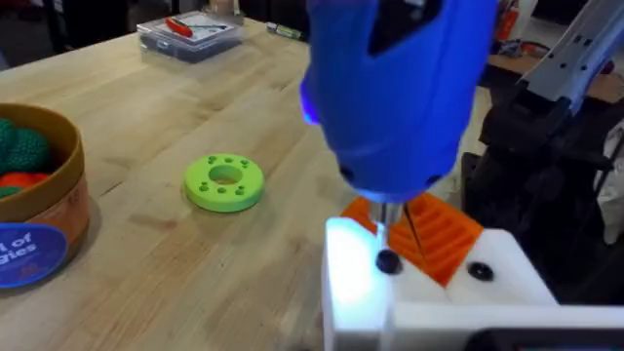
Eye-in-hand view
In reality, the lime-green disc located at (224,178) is three inches wide.
